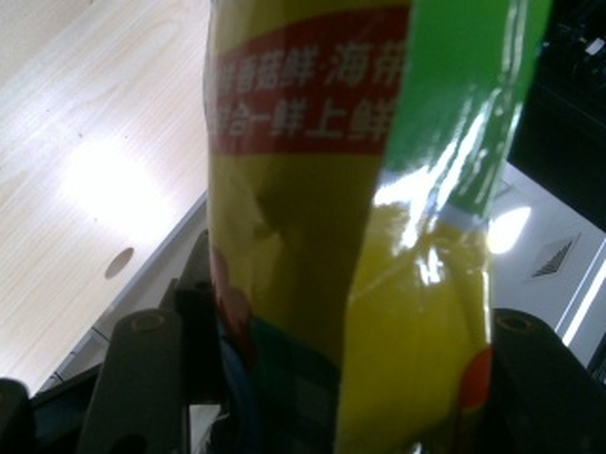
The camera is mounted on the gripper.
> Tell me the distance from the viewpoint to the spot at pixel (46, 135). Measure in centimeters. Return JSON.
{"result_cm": 26.2}
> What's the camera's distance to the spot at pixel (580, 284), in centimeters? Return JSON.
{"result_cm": 263.3}
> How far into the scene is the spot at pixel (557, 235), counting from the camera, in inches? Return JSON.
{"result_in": 108.8}
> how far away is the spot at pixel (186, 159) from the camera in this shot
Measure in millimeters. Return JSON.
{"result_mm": 493}
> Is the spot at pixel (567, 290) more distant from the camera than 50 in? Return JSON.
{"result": true}
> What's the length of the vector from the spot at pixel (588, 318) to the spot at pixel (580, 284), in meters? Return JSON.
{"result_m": 0.203}
